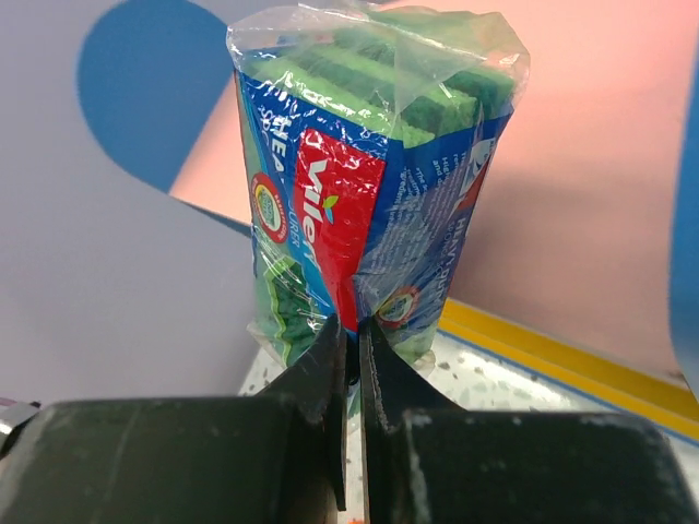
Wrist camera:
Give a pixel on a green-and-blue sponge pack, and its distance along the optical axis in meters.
<371, 186>, 0.102 m
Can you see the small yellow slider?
no
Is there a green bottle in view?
no
